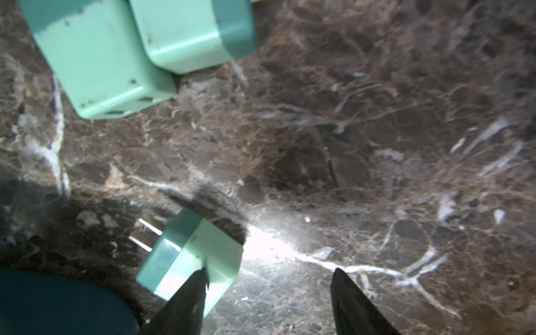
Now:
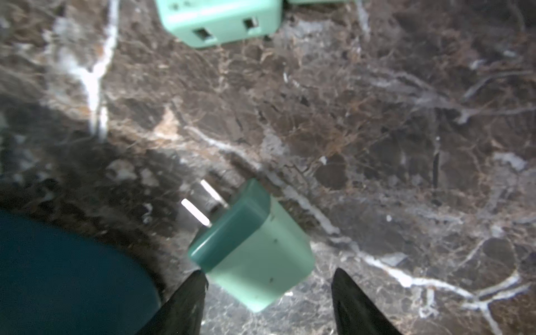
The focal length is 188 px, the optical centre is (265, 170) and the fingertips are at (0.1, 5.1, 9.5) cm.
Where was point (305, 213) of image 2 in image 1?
[238, 227]
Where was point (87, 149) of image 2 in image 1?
[58, 207]
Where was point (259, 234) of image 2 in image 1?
[183, 254]
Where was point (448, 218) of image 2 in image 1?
[356, 211]
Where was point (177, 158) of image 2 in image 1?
[127, 202]
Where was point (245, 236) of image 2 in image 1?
[173, 257]
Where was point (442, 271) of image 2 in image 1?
[367, 256]
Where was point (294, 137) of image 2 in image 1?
[213, 168]
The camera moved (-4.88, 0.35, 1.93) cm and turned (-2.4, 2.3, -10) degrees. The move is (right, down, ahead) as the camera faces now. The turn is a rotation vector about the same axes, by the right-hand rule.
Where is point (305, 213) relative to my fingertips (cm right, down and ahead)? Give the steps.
In image 1: (238, 227)
Lens distortion: small
With the camera's turn undone = (238, 227) rotated by (2.4, -2.3, 10) degrees = (222, 213)
Disparity in x = 222 − 305 = -83 px
Pixels from centre = 222 − 265 = -43 px
Depth = (focal length × move right − pixels from centre × move ahead) ÷ disparity = (188 × (-4.88) − (-43) × 1.93) ÷ (-83) = (-917.44 − (-82.99)) ÷ (-83) = -834.45 ÷ (-83) = 10.1 cm
Right of the camera ≈ 2.1 cm
Down from the camera ≈ 2.1 cm
Offset = (right, down, depth) − fingertips = (2.1, 2.1, 10.1) − (0.1, 5.1, 9.5) = (2.0, -3.0, 0.6) cm
Is that point where the fingertips would close? no
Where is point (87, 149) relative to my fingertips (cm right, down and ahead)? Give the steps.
In image 1: (58, 207)
Lens distortion: small
With the camera's turn undone = (58, 207) rotated by (2.4, -2.3, 10) degrees = (38, 162)
Disparity in x = 38 − 87 = -49 px
Pixels from centre = 38 − 265 = -227 px
Depth = (focal length × move right − pixels from centre × move ahead) ÷ disparity = (188 × (-4.88) − (-227) × 1.93) ÷ (-49) = (-917.44 − (-438.11)) ÷ (-49) = -479.33 ÷ (-49) = 9.8 cm
Right of the camera = (x − centre x) × depth ÷ focal length = (87 − 265) × 9.8 ÷ 188 = -9.3 cm
Down from the camera = (y − centre y) × depth ÷ focal length = (149 − 170) × 9.8 ÷ 188 = -1.1 cm
Offset = (right, down, depth) − fingertips = (-9.3, -1.1, 9.8) − (0.1, 5.1, 9.5) = (-9.4, -6.2, 0.3) cm
Is that point where the fingertips would close? no
